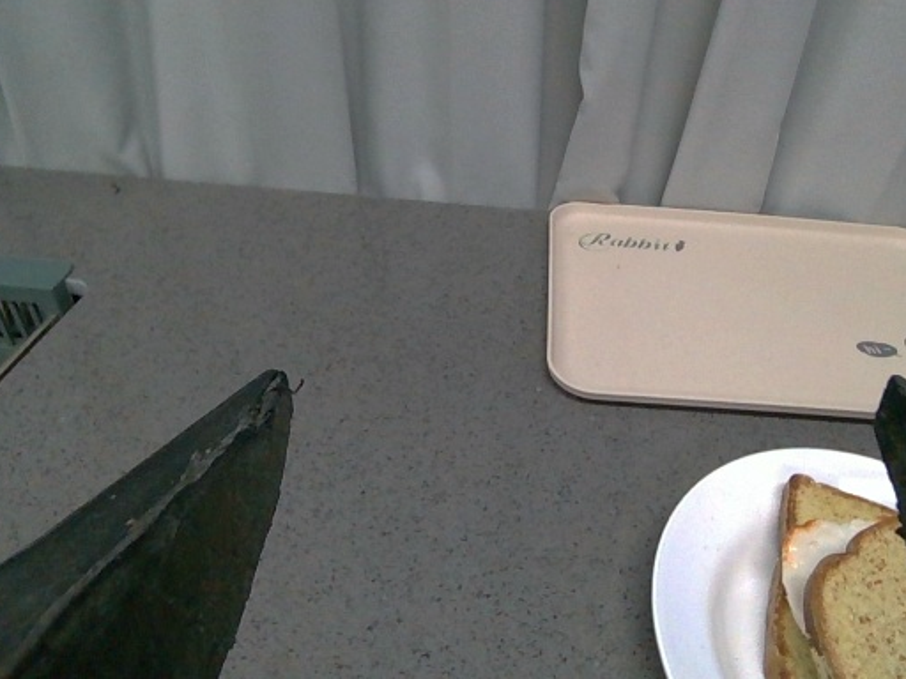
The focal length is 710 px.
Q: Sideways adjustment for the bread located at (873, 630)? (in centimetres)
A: 15 to the right
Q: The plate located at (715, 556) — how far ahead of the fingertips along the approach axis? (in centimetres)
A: 16
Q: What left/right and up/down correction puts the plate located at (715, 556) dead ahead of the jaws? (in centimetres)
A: 10 to the right; 25 down
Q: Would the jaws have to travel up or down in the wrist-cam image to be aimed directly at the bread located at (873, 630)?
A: down
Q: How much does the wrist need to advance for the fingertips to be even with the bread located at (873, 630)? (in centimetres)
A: 10
